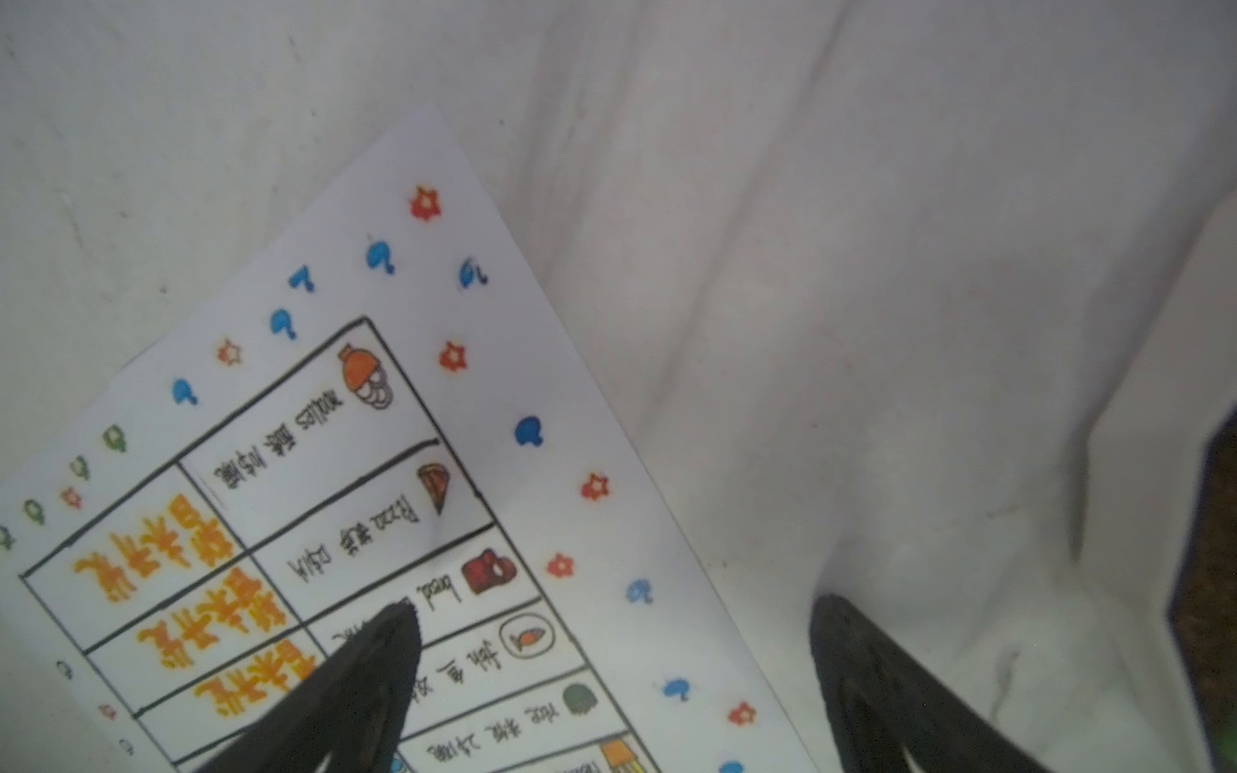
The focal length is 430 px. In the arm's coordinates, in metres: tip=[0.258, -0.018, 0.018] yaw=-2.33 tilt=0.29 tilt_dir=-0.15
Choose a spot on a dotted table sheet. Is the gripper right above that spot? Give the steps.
Dotted table sheet: at (335, 502)
Spot straight below the gripper: (621, 588)
Offset right in the image ~ -0.075 m
Offset up in the image ~ 0.015 m
Image right, in the arm's axes = (cos(yaw), sin(yaw)) = (cos(-2.33), sin(-2.33)) = (-0.688, -0.725)
Image up, in the arm's axes = (-sin(yaw), cos(yaw)) = (0.725, -0.688)
Move = offset right * image right + offset up * image up = -0.075 * (-0.688, -0.725) + 0.015 * (0.725, -0.688) = (0.062, 0.044) m
Target = tip + move = (0.258, -0.018) + (0.062, 0.044) = (0.320, 0.026) m
Distance to move = sqrt(0.062**2 + 0.044**2) = 0.076 m
Lined up (within 0.02 m)? 0.076 >= 0.02, so no
